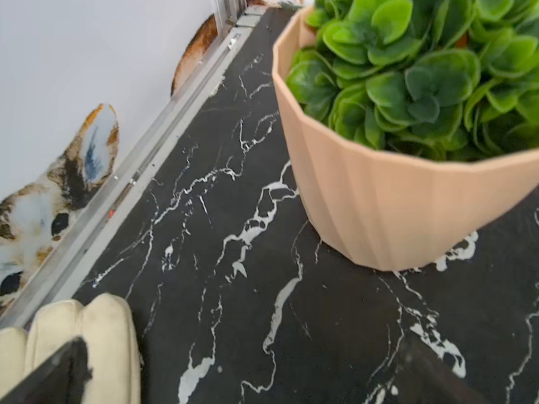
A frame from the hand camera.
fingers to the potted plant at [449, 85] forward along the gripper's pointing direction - 0.071 meters
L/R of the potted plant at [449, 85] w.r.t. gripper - Right
